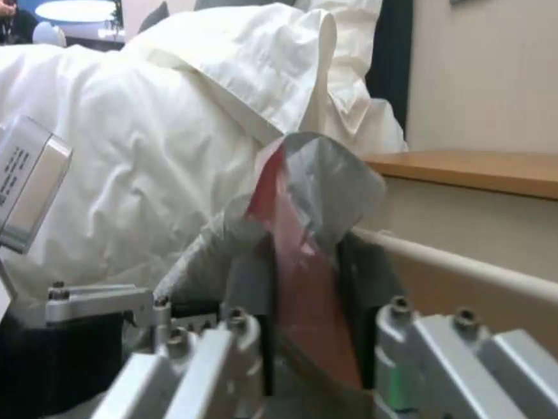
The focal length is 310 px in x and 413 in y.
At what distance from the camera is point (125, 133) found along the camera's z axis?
1.256ft

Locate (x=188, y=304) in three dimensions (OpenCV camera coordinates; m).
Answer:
(-0.053, 0.042, 0.181)

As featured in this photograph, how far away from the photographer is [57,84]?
0.360 m

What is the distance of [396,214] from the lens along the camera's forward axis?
464mm

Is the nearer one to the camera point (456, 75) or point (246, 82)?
point (246, 82)

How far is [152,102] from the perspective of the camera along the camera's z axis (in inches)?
15.81

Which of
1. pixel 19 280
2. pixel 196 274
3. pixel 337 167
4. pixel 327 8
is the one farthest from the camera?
pixel 327 8

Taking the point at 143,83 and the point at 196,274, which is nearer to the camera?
the point at 196,274

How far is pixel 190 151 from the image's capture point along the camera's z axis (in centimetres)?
41.4

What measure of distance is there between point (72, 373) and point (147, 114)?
0.307 m

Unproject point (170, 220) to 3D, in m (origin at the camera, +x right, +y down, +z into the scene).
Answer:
(-0.143, 0.011, 0.409)

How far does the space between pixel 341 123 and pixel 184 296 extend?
51.3 cm

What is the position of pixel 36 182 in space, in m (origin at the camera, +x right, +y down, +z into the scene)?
(-0.108, -0.009, 0.138)

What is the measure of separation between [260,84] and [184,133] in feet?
0.370

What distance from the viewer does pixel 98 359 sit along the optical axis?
5.75 inches

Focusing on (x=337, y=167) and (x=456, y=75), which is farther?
(x=456, y=75)

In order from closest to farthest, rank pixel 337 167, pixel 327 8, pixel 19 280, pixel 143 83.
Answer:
pixel 337 167, pixel 19 280, pixel 143 83, pixel 327 8

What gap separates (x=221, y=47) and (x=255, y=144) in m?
0.106

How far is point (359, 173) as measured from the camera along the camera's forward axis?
12.3 centimetres

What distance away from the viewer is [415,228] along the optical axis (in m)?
0.440

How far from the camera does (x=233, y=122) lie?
43.8cm

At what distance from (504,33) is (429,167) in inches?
15.70

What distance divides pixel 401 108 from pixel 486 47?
20.0cm
